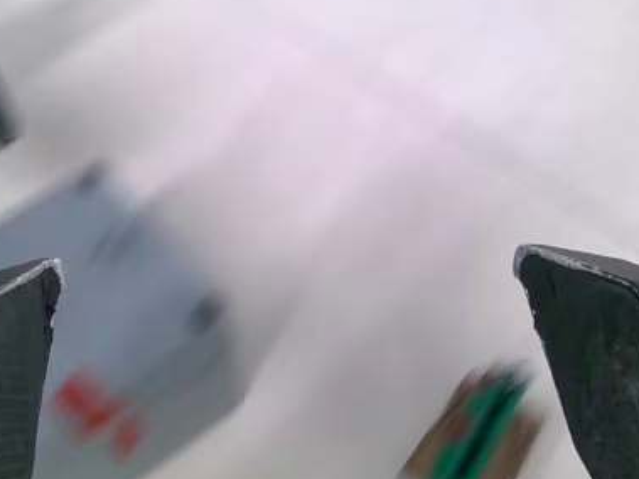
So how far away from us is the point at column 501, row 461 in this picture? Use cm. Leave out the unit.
20.2
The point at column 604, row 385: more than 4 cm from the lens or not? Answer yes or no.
Yes.
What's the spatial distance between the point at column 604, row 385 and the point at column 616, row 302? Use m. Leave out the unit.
0.011
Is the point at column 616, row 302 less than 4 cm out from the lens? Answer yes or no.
No.
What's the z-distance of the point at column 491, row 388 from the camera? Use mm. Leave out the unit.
218
